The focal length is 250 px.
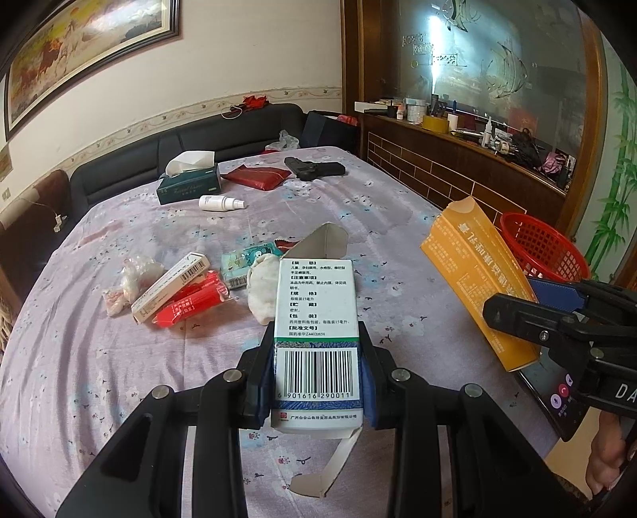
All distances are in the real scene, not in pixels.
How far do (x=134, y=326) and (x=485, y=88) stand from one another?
3.45 meters

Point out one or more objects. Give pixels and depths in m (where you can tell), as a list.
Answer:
- phone (557, 391)
- green tissue box (189, 185): 0.450 m
- white spray bottle (219, 203): 0.410 m
- black toy gun (315, 169): 0.520 m
- red packet (187, 305): 0.202 m
- teal wrapper (247, 263)

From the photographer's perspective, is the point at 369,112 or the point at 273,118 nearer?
the point at 369,112

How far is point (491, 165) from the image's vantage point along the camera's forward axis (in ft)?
1.83

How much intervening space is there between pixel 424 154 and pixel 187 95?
1554mm

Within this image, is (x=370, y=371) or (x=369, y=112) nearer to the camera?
(x=370, y=371)

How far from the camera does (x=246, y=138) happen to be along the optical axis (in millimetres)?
1337

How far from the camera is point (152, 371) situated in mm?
182

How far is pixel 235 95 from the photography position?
1.33m

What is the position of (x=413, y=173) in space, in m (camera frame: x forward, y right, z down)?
(0.914, 0.400, -0.384)

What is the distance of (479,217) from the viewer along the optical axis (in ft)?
0.42

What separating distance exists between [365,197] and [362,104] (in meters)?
1.01

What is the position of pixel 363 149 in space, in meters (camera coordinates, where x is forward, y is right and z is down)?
(1.339, 0.279, -0.698)

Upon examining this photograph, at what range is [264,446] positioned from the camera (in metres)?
0.14

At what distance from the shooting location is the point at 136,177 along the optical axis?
46.61 inches

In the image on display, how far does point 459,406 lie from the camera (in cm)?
6.2

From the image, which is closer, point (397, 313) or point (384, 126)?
point (397, 313)

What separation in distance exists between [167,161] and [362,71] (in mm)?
1286
